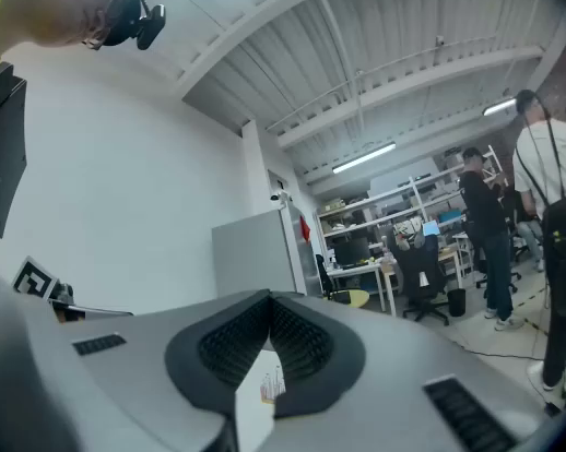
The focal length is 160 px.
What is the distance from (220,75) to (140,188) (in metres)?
1.347

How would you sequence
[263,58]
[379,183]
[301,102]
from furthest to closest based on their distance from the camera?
[379,183], [301,102], [263,58]

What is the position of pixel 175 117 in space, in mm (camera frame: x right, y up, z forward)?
(-900, 906, 1045)

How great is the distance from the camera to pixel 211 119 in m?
1.449

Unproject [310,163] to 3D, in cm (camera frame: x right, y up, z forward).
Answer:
(59.8, 130.6, 329.2)

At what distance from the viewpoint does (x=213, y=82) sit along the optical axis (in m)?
1.213

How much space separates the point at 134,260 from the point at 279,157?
77.78 inches

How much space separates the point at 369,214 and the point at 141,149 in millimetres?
3518

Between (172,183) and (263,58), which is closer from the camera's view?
(172,183)

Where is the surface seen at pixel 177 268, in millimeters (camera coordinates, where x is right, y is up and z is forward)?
(-622, -264, 869)

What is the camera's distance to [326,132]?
94.81 inches

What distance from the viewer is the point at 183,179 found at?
1035mm

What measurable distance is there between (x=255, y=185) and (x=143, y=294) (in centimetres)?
139.3

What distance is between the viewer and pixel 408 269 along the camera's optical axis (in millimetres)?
1602

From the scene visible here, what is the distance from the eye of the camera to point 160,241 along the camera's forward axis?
0.812 metres

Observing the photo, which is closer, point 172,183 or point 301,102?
point 172,183

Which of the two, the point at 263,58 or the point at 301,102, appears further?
the point at 301,102

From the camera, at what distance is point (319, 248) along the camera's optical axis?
10.762 feet

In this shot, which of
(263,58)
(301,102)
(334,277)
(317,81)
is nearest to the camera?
(263,58)

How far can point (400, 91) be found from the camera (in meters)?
1.410

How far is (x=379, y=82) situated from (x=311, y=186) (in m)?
2.689

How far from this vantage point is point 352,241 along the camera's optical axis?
2837 millimetres

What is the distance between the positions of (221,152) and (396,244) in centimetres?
215.3
